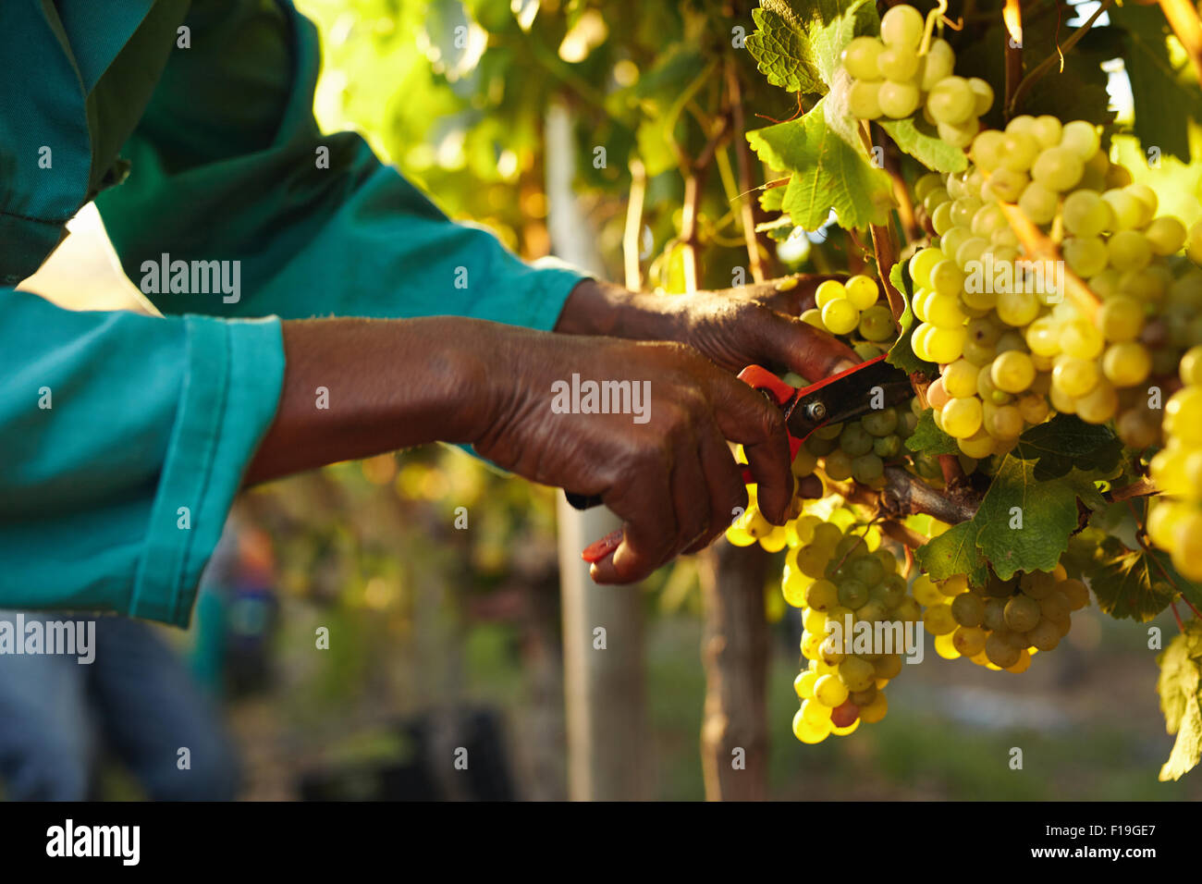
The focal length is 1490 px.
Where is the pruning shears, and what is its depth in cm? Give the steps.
Location: (798, 415)
Edge pixels: (582, 552), (900, 369)
Size in pixels = sqrt((900 - 582)^2 + (552 - 369)^2) = 367 px
Actual size: about 18.1 cm
Distance from the camera = focal length * actual size / size in pixels = 1490 * 18.1 / 367 = 73.5 cm
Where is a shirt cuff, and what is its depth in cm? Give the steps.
Location: (208, 455)
Edge pixels: (155, 619), (249, 320)
Size in pixels = sqrt((249 - 155)^2 + (619 - 320)^2) = 313 px
Actual size: about 13.7 cm
Distance from the camera = focal length * actual size / size in pixels = 1490 * 13.7 / 313 = 65.2 cm
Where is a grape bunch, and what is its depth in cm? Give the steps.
Location: (844, 601)
Edge pixels: (844, 734), (846, 510)
Size in pixels = sqrt((846 - 844)^2 + (734 - 510)^2) = 224 px
Actual size: about 11.3 cm
Distance from the camera = focal length * actual size / size in pixels = 1490 * 11.3 / 224 = 75.2 cm
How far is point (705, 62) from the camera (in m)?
0.999
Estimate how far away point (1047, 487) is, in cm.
68.3
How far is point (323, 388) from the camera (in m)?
0.667
